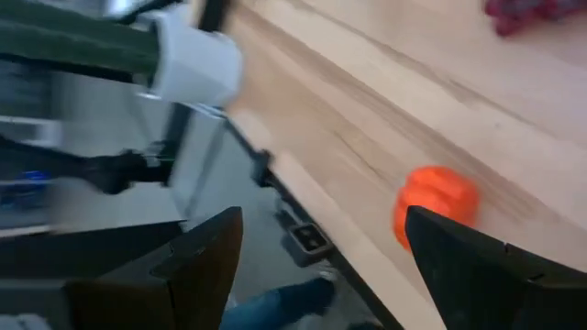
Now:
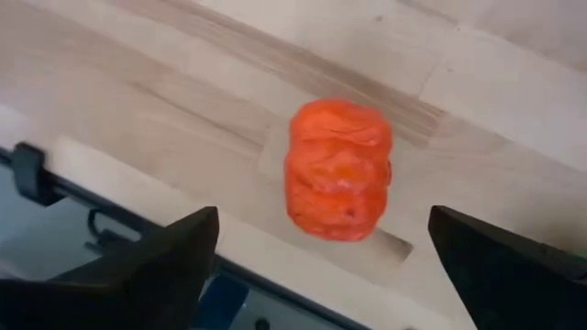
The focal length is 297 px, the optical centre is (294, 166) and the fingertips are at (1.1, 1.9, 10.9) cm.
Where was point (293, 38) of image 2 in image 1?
[433, 125]
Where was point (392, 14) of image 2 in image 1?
[507, 124]
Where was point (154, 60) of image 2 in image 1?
[350, 122]
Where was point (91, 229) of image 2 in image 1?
[278, 207]
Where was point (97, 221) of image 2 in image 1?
[282, 204]
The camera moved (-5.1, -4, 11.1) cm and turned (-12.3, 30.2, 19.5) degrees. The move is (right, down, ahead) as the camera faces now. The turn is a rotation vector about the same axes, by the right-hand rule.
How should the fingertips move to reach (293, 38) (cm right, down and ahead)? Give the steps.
Match in image 1: (433, 125)
Lens distortion: small
Without the rotation = (433, 125) rotated by (12.3, -30.2, -19.5) degrees = (241, 45)
Disparity in x = 241 - 293 = -52 px
Pixels from centre = 241 - 294 = -53 px
Depth = (focal length * move right - pixels from centre * move ahead) / disparity = (297 * (-5.1) - (-53) * 11.1) / (-52) = (-1514.7 - (-588.3)) / (-52) = -926.4 / (-52) = 17.8 cm
Right of the camera = (x - centre x) * depth / focal length = (293 - 294) * 17.8 / 297 = -0.1 cm
Down from the camera = (y - centre y) * depth / focal length = (38 - 166) * 17.8 / 297 = -7.7 cm
Offset = (right, down, depth) - fingertips = (-0.1, -7.7, 17.8) - (1.1, 1.9, 10.9) = (-1.2, -9.6, 6.9) cm
Is that point where the fingertips would close? no
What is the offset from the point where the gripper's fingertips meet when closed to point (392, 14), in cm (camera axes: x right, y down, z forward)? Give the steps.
Match in image 1: (507, 124)
Lens distortion: small
Without the rotation = (507, 124) rotated by (12.3, -30.2, -19.5) degrees = (299, 32)
Disparity in x = 299 - 392 = -93 px
Pixels from centre = 299 - 294 = 5 px
Depth = (focal length * move right - pixels from centre * move ahead) / disparity = (297 * (-5.1) - 5 * 11.1) / (-93) = (-1514.7 - 55.5) / (-93) = -1570.2 / (-93) = 16.9 cm
Right of the camera: about 5.6 cm
Down from the camera: about -8.8 cm
Offset = (right, down, depth) - fingertips = (5.6, -8.8, 16.9) - (1.1, 1.9, 10.9) = (4.5, -10.7, 6.0) cm
Is that point where the fingertips would close? no
